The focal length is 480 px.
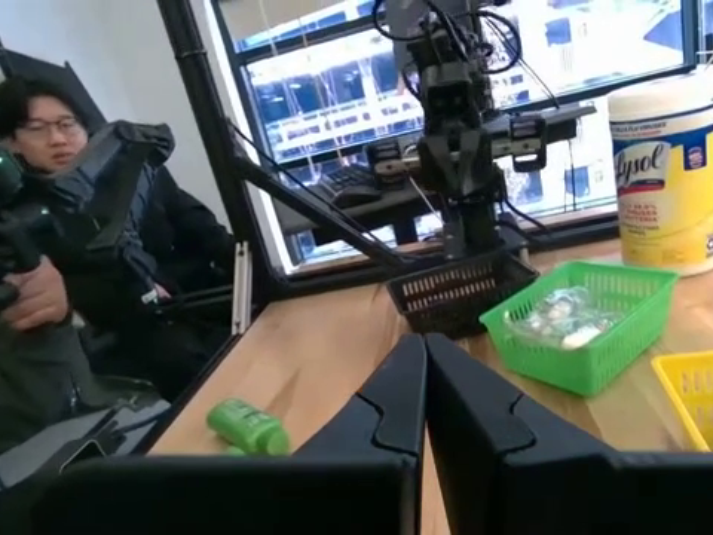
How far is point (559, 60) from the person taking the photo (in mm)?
3306

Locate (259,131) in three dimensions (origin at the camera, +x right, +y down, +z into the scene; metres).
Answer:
(-0.744, -1.048, 3.770)

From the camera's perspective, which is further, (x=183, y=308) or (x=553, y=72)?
(x=553, y=72)

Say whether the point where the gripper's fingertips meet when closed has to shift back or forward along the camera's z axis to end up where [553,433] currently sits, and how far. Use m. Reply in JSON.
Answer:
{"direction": "back", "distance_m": 0.048}

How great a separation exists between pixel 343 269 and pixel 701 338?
1.790 feet

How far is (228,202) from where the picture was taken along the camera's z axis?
781mm

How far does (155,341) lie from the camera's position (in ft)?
3.028

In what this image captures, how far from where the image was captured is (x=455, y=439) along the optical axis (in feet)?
0.251

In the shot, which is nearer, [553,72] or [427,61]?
[427,61]

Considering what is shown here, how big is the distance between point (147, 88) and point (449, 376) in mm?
3891

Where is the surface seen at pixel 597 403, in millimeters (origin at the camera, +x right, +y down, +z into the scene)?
(194, 109, 375)

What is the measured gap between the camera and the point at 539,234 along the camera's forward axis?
76.9 cm

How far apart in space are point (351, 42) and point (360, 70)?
207mm

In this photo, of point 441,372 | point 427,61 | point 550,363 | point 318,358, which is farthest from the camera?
point 318,358

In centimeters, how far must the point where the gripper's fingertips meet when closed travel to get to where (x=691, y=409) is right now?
30.1

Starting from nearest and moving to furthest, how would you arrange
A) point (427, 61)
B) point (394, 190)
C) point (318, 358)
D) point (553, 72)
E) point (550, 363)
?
point (550, 363) < point (427, 61) < point (318, 358) < point (394, 190) < point (553, 72)

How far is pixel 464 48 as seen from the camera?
0.520 meters

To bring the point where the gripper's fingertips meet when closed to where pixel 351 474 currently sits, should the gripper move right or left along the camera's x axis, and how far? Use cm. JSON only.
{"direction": "left", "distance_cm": 1.7}

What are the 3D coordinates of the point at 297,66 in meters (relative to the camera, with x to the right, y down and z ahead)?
(-0.430, -1.491, 3.600)

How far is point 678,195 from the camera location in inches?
19.87

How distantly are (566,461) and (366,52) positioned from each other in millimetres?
3771

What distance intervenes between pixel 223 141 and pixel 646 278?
0.604 m

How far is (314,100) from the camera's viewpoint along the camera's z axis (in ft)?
11.880

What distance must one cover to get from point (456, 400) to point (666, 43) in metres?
4.046

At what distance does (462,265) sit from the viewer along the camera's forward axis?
2.037ft

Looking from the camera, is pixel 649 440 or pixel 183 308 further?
pixel 183 308

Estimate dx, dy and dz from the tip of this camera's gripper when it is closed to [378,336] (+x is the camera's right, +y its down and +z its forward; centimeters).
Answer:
(1.1, 6.7, 49.0)
